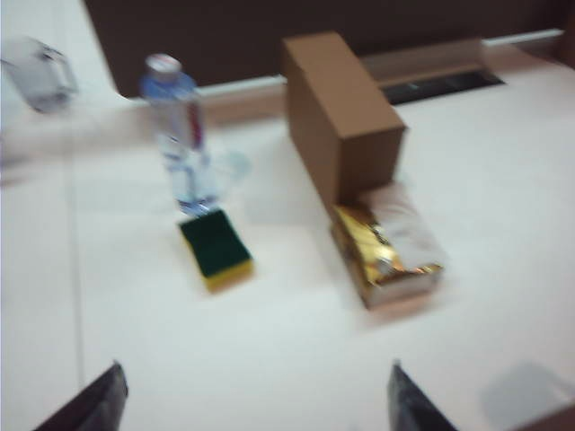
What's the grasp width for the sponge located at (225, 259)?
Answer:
6 cm
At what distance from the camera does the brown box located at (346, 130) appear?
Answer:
50 cm
